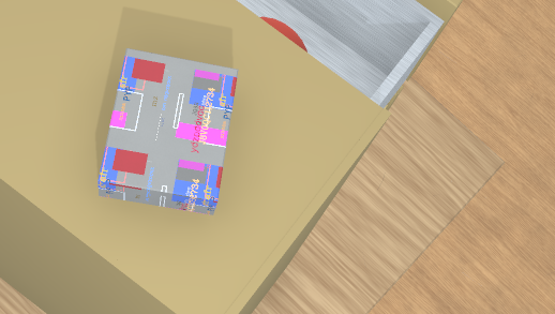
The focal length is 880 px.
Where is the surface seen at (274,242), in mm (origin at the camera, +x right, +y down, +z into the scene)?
(-2, 52, 538)

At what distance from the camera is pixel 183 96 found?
1.751 ft

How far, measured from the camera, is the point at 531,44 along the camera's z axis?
185.3 cm

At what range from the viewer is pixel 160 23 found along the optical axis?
58.1 centimetres

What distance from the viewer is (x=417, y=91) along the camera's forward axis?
1059 mm

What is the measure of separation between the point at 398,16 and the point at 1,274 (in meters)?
0.470

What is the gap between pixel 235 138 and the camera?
1.836 ft

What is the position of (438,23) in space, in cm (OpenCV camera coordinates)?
(12.0, -10.0, 65.5)

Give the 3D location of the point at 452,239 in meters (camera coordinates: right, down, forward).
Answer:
(0.331, 0.156, 1.657)

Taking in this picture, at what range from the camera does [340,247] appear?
969 millimetres

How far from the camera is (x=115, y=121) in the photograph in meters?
0.521

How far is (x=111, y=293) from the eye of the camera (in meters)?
0.587

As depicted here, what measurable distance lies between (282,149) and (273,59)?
0.211ft

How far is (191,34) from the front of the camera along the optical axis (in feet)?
1.909
